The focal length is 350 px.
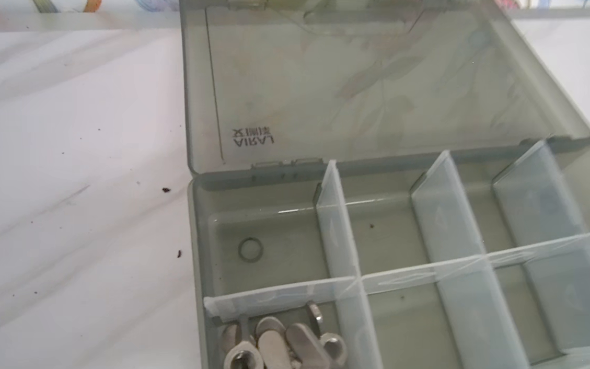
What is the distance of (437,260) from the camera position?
8.65 inches

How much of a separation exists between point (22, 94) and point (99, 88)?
4.5 centimetres

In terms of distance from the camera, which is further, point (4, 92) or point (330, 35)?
point (330, 35)

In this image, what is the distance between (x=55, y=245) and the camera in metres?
0.219

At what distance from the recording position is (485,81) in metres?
0.317

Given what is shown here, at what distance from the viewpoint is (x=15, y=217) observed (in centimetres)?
22.5

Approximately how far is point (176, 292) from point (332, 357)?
9.8 centimetres

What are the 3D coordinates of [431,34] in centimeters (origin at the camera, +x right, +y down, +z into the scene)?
(13.4, -13.4, 33.9)

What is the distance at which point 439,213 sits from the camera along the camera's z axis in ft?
0.704

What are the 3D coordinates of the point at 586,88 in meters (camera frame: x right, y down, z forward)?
(0.297, -0.091, 0.333)

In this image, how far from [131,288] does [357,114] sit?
0.194m

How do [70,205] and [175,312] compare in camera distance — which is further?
[70,205]

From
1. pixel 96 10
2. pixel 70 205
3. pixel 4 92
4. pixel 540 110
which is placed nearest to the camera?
pixel 70 205

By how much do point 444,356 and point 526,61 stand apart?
260 millimetres

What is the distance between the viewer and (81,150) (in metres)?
0.248

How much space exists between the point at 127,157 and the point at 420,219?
20.1cm

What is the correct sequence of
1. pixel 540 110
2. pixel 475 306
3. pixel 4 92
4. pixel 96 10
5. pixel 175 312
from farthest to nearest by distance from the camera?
pixel 96 10 → pixel 540 110 → pixel 4 92 → pixel 175 312 → pixel 475 306

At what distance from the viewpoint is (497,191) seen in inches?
10.14

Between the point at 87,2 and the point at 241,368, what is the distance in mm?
304

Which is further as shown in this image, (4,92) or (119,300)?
(4,92)

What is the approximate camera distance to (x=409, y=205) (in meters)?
0.247

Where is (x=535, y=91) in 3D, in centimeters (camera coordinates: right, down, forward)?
(21.2, -7.6, 29.3)

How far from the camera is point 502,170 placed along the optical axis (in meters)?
0.247
